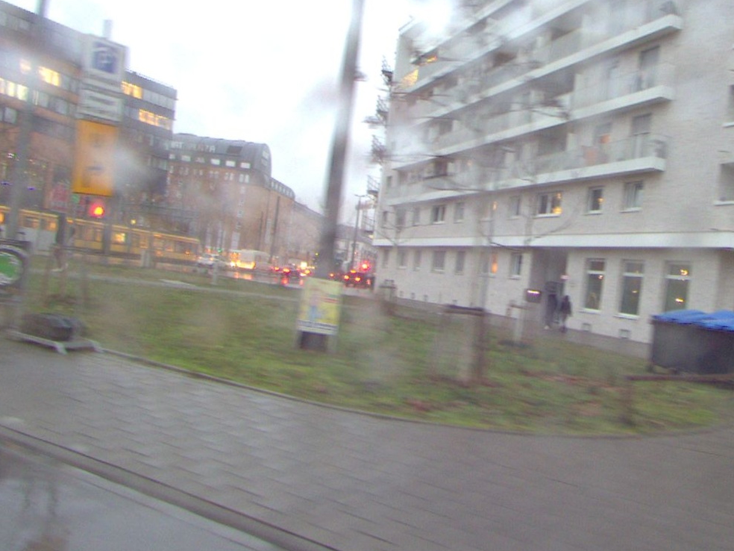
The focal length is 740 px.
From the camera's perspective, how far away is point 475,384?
974cm

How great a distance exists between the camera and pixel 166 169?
33.4 feet

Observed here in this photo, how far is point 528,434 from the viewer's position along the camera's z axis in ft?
25.0

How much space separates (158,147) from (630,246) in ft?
78.4

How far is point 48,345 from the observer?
9.91m

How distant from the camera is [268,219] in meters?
10.5

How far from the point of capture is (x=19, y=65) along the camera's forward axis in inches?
374

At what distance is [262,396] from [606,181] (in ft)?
88.4

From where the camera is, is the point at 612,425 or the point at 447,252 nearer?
the point at 612,425

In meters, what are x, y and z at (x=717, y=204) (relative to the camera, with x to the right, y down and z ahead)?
(12.67, -2.49, 25.23)

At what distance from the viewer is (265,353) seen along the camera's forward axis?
12.2 metres

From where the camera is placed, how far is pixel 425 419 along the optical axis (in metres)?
7.89

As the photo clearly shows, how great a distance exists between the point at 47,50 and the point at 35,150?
115cm

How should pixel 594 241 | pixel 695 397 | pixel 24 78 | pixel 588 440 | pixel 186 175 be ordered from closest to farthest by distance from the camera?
pixel 588 440 → pixel 24 78 → pixel 186 175 → pixel 695 397 → pixel 594 241

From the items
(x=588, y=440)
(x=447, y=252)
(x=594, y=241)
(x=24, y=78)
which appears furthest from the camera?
(x=447, y=252)

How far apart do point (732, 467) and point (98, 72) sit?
860 centimetres

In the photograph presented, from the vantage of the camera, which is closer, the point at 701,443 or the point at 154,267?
the point at 701,443

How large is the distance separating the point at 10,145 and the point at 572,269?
2875 centimetres

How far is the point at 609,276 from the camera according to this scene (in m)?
31.8

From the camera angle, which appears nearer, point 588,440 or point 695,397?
point 588,440

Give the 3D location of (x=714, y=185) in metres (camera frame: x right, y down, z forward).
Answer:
(12.71, -3.19, 25.52)

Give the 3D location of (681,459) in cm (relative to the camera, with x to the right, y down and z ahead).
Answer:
(318, 180, 703)

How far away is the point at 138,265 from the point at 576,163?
2705 centimetres
